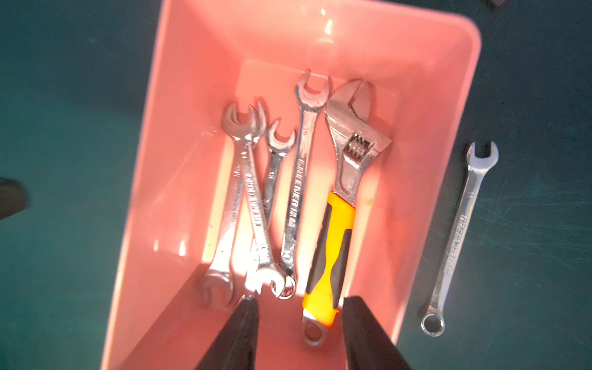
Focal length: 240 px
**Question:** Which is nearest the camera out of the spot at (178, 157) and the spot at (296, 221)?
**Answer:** The spot at (178, 157).

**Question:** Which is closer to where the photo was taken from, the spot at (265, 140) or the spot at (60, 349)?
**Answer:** The spot at (265, 140).

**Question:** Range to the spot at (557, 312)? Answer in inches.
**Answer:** 7.3 in.

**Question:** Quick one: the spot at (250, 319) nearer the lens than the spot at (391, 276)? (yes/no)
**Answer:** Yes.

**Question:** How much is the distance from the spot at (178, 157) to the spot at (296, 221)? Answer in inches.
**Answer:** 4.1 in.

